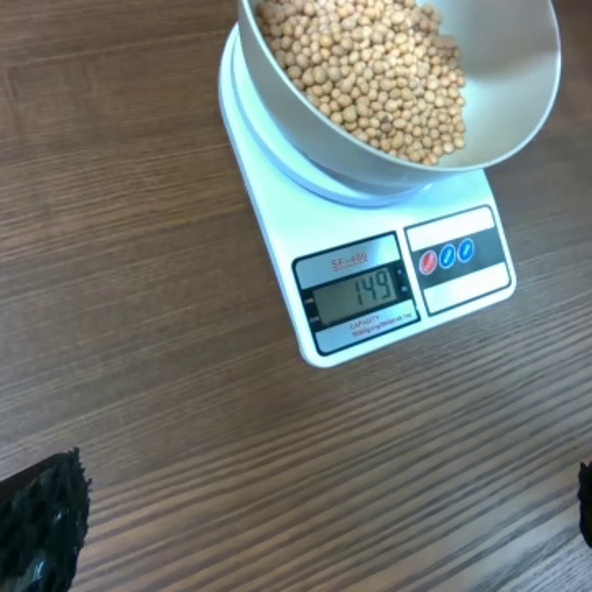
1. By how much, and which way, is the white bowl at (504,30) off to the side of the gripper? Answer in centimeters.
8.8 centimeters right
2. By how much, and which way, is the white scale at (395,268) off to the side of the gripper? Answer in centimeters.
2.8 centimeters right
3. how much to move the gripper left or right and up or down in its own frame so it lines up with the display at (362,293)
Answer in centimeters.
0.9 centimeters right; 5.9 centimeters down
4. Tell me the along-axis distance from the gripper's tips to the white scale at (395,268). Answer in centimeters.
21.6 centimeters
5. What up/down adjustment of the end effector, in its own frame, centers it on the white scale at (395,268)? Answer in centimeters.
5.0 centimeters down
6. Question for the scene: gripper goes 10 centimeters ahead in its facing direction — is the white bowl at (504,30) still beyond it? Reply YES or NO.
YES
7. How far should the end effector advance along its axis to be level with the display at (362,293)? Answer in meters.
0.202 meters
